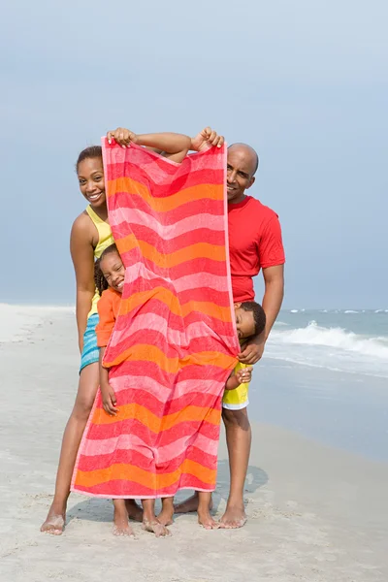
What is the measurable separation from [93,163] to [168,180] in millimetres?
424

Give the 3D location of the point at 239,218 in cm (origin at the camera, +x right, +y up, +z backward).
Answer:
(24, 39, -468)

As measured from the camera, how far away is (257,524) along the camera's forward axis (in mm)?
4652

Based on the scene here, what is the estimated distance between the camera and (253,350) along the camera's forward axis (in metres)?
4.59

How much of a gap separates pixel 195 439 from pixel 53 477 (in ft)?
4.35

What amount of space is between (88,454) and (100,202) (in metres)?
1.27

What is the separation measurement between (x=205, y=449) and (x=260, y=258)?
1.07 meters

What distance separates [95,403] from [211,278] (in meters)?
0.89

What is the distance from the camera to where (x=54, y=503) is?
4.33 metres

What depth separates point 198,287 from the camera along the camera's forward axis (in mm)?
4594

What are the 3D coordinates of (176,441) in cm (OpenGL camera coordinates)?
(-9, -78, -448)

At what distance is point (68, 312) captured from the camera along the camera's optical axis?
4153 centimetres

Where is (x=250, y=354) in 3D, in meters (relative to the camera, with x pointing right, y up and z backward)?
(0.30, -0.34, -4.59)

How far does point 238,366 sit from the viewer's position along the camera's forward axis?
463 cm

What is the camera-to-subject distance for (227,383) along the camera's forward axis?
4.57 metres

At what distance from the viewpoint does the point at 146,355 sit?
437cm

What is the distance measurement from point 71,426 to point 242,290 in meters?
1.15

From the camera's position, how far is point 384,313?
4947 centimetres
